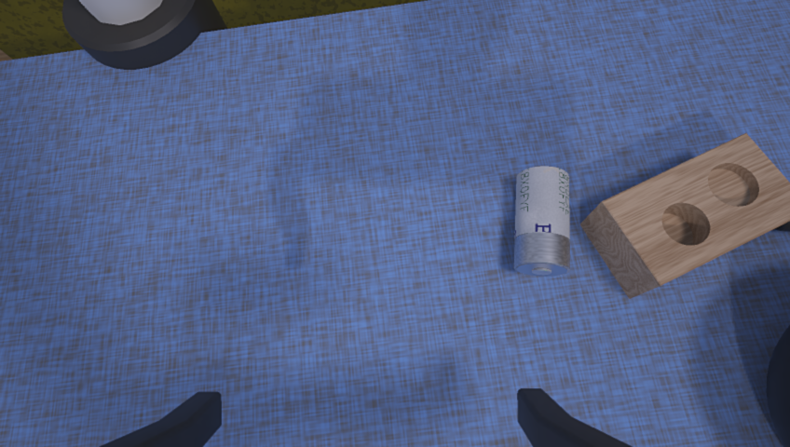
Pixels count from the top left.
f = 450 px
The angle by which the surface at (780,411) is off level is 73 degrees.
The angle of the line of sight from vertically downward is 20 degrees.
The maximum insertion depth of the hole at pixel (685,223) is 1.4 cm.
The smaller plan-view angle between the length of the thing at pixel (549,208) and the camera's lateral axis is 83 degrees.
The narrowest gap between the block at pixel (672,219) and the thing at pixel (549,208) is 1.0 cm.
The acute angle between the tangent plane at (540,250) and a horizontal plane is 15 degrees.
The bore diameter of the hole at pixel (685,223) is 2.1 cm.
